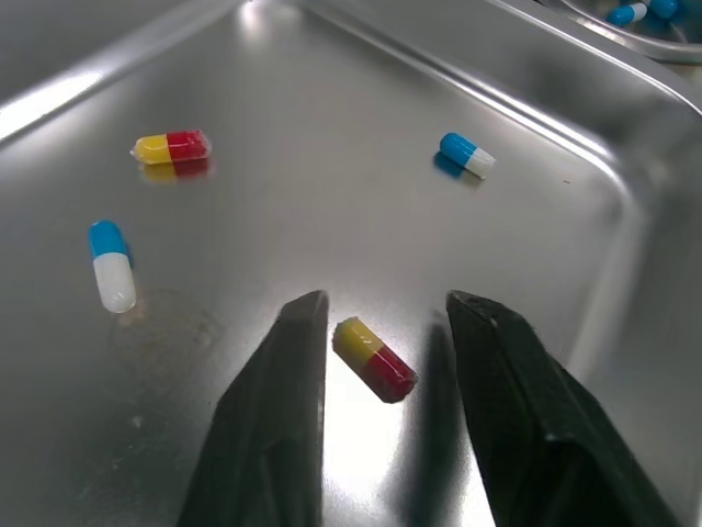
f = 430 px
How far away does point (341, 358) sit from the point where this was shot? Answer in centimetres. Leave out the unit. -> 10.0
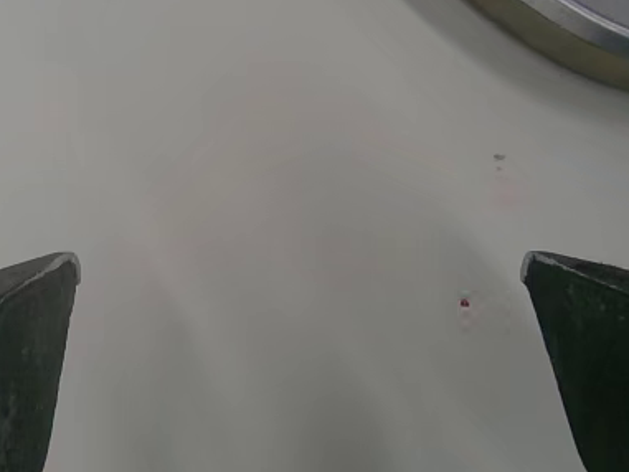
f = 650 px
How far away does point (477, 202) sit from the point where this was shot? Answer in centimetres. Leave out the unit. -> 15.6
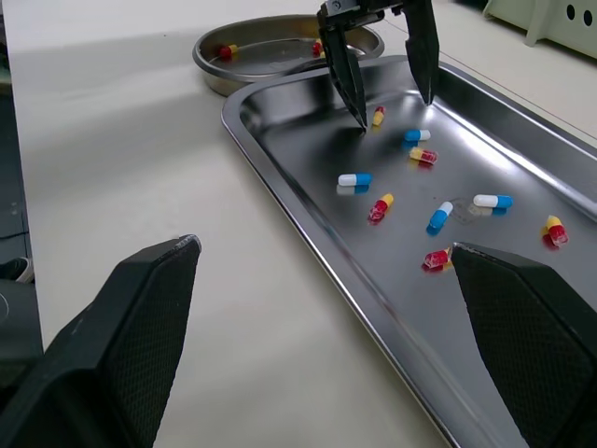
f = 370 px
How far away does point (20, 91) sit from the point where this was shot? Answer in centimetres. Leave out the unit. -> 29.2
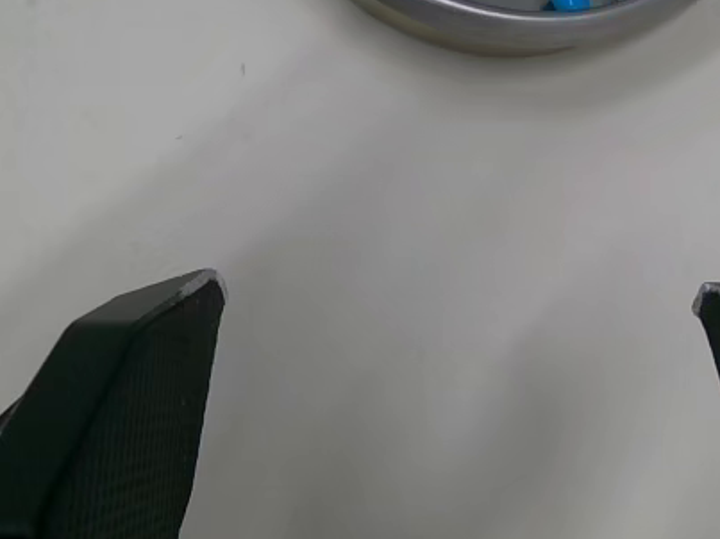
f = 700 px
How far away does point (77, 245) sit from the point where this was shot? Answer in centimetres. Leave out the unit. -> 15.2
